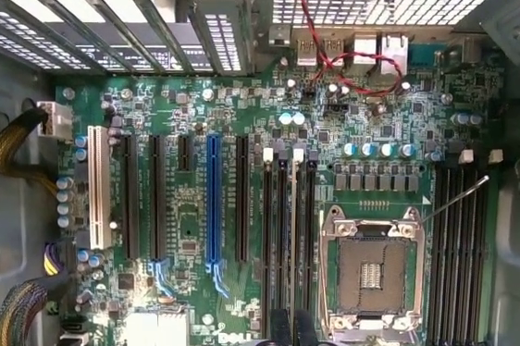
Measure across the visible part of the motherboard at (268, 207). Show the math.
Real size ≈ 31.4 cm
Opposite edges: (59, 219), (496, 195)
Size in the image = √((496 - 59)² + (219 - 195)²) = 438 px
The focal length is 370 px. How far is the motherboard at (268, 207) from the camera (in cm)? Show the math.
Distance = focal length · real size / size in the image = 370 · 31.4 / 438 = 26.5 cm
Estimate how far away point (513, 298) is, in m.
0.250
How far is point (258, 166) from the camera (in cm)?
26.0
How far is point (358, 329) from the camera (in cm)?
26.5
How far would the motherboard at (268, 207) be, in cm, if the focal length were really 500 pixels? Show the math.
Distance = focal length · real size / size in the image = 500 · 31.4 / 438 = 35.8 cm
